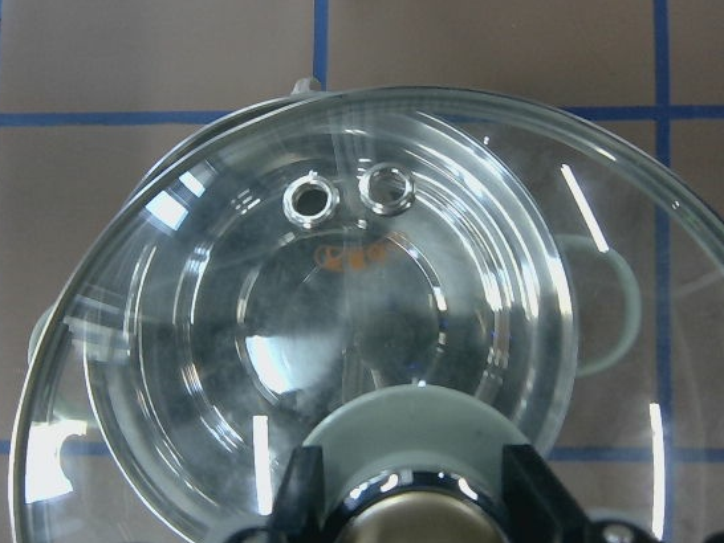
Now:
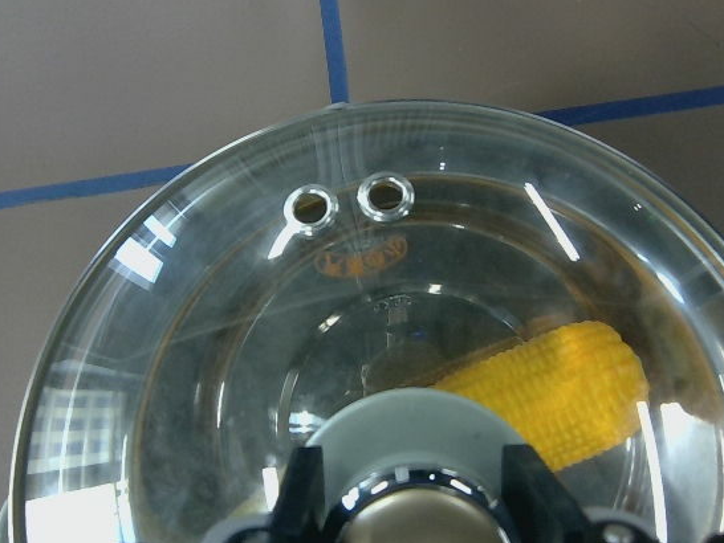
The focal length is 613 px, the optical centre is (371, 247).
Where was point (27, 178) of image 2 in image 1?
[66, 104]
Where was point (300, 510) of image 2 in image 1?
on the gripper
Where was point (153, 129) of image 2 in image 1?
[171, 79]
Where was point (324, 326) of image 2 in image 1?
[281, 242]
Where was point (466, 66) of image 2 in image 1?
[419, 65]
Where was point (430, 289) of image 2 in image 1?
[361, 224]
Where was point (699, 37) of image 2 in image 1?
[600, 67]
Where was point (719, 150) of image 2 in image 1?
hidden
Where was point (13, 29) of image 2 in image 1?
out of view
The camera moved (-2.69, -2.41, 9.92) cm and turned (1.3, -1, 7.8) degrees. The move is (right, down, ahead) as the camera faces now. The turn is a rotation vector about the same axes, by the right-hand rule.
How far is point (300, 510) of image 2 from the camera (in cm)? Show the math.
Match in image 1: it moves with the camera, so can't triangulate
Estimated depth ≈ 12.3 cm
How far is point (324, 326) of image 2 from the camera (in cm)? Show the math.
Match in image 1: (281, 242)
Lens distortion: small
Corrected for the turn = (281, 242) rotated by (-1.3, 1, -7.8) degrees = (293, 267)
Disparity in y = 267 - 326 = -59 px
Pixels from centre = 267 - 247 = 20 px
Depth = (focal length × move down - pixels from centre × move ahead) / disparity = (613 × (-2.41) - 20 × 9.92) / (-59) = (-1477.33 - 198.4) / (-59) = -1675.73 / (-59) = 28.4 cm
